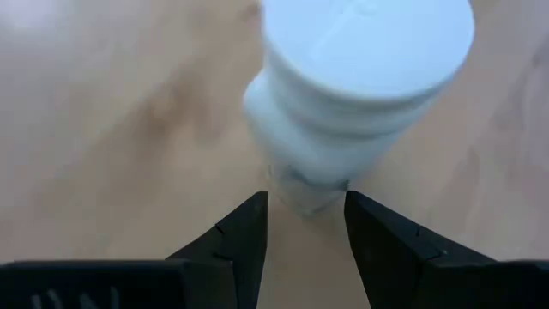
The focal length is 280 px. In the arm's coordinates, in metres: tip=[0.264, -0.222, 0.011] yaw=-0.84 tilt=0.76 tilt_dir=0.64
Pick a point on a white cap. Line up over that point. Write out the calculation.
White cap: at (369, 39)
Going straight down, the gripper lands at: (302, 205)
Error right in the picture ≈ 0.003 m
Error up in the picture ≈ 0.019 m
Picture right, in the arm's axes = (cos(yaw), sin(yaw)) = (cos(-0.84), sin(-0.84)) = (0.667, -0.745)
Picture up, in the arm's axes = (-sin(yaw), cos(yaw)) = (0.745, 0.667)
Move = error right * picture right + error up * picture up = 0.003 * (0.667, -0.745) + 0.019 * (0.745, 0.667) = (0.016, 0.010) m
New position = tip + move = (0.264, -0.222) + (0.016, 0.010) = (0.280, -0.212) m
Length of the move = sqrt(0.016^2 + 0.010^2) = 0.019 m
Lined up already (within 0.02 m)? 0.019 < 0.02, so yes
